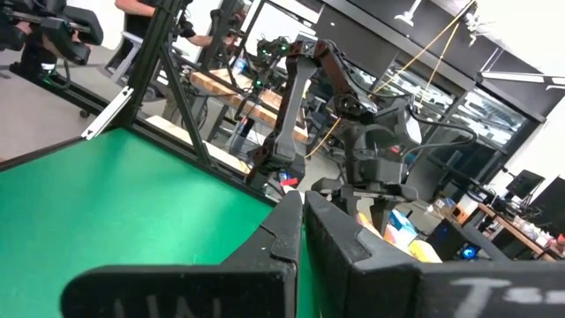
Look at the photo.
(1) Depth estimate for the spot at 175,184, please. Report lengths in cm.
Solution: The spot at 175,184 sits 61 cm from the camera.
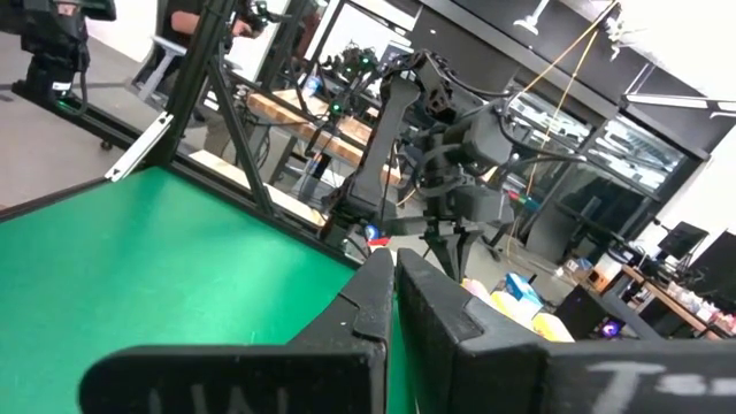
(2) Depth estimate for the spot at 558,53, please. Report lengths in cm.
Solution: The spot at 558,53 sits 399 cm from the camera.
